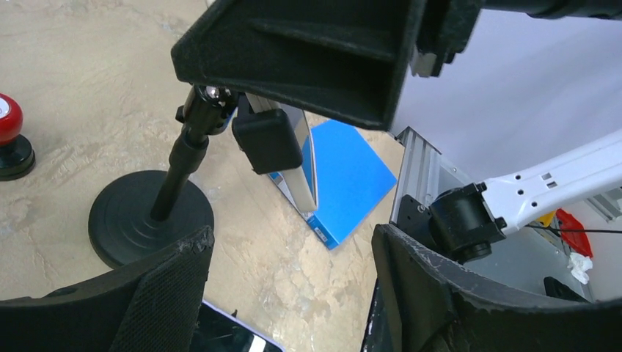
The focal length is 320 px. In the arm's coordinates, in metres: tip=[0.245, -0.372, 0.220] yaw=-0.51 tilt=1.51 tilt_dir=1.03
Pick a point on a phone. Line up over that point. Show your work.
Phone: at (223, 335)
Going straight down, the gripper lands at: (198, 327)
Gap right in the image ≈ 0.021 m
Gap up in the image ≈ -0.007 m
Image right, in the arm's axes = (cos(yaw), sin(yaw)) = (cos(-0.51), sin(-0.51)) = (0.873, -0.488)
Image up, in the arm's axes = (-sin(yaw), cos(yaw)) = (0.488, 0.873)
Move = gap right × image right + gap up × image up = 0.021 × (0.873, -0.488) + (-0.007) × (0.488, 0.873) = (0.015, -0.016) m
New position = tip + move = (0.245, -0.372) + (0.015, -0.016) = (0.260, -0.388) m
Distance to move = √(0.015² + (-0.016)²) = 0.022 m
Lined up before the move (within 0.02 m)? 0.022 ≥ 0.02, so no
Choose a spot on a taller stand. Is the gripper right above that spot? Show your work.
Taller stand: at (145, 227)
Going straight down, the gripper lands at: (198, 327)
Gap right in the image ≈ -0.072 m
Gap up in the image ≈ 0.075 m
Image right, in the arm's axes = (cos(yaw), sin(yaw)) = (cos(-0.51), sin(-0.51)) = (0.873, -0.488)
Image up, in the arm's axes = (-sin(yaw), cos(yaw)) = (0.488, 0.873)
Move = gap right × image right + gap up × image up = -0.072 × (0.873, -0.488) + 0.075 × (0.488, 0.873) = (-0.026, 0.101) m
New position = tip + move = (0.245, -0.372) + (-0.026, 0.101) = (0.219, -0.271) m
Distance to move = √((-0.026)² + 0.101²) = 0.104 m
Lined up (within 0.02 m)? 0.104 ≥ 0.02, so no
